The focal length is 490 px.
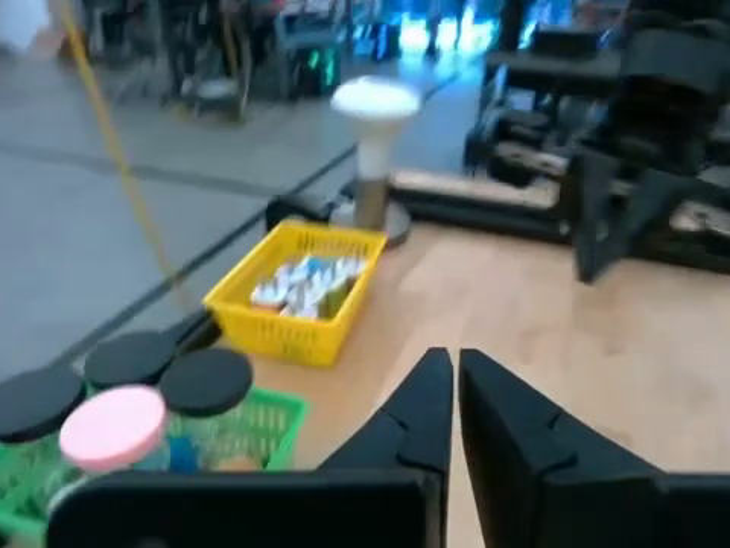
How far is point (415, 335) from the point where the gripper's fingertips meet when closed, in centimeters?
34.4

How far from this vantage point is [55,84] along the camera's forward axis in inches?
195.96

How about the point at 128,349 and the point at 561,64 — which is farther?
the point at 561,64

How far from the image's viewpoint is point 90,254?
228.9cm

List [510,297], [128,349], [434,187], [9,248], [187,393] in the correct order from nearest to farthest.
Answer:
[187,393]
[128,349]
[510,297]
[434,187]
[9,248]

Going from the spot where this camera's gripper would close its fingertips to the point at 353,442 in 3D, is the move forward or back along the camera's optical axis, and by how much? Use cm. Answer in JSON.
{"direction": "back", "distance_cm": 4.2}

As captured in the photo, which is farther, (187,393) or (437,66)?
(437,66)

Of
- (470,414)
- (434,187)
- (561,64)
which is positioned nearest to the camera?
(470,414)

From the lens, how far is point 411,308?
0.49 meters

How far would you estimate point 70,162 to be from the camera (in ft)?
10.95

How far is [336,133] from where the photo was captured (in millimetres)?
3842

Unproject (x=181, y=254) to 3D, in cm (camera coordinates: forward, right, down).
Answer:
(228.5, -81.6, -8.4)

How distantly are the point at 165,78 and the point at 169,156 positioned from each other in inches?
56.54

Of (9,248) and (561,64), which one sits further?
(9,248)

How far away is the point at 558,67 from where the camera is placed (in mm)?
876

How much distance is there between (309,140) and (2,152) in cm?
203.3

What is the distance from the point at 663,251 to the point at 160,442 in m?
0.55

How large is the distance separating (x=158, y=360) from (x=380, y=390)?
0.581 ft

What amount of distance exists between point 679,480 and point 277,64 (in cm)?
480.0

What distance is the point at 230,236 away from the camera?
2.44 meters

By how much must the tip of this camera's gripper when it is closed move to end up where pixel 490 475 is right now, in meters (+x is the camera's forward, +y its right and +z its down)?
(-0.031, 0.001, 0.012)

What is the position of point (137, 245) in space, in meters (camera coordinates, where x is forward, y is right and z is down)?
(2.354, -1.039, -0.128)

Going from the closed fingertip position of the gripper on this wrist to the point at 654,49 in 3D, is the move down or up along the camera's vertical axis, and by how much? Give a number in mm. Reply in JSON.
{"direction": "up", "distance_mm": 145}

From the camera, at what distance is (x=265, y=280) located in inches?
18.24

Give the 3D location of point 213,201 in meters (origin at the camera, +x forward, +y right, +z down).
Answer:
(2.785, -0.823, -0.396)

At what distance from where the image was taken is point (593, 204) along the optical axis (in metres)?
0.28

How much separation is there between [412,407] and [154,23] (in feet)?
15.67
